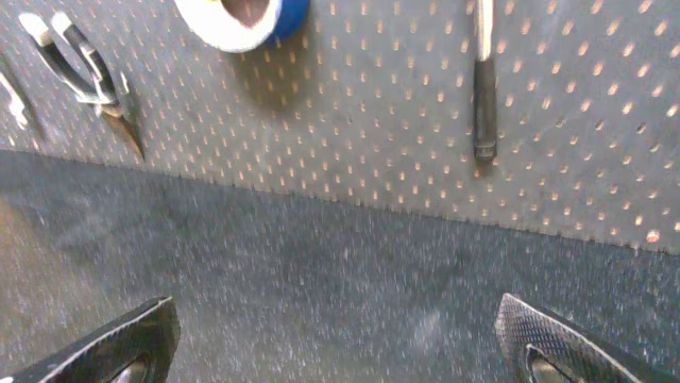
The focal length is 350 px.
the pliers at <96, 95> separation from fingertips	40.7 cm
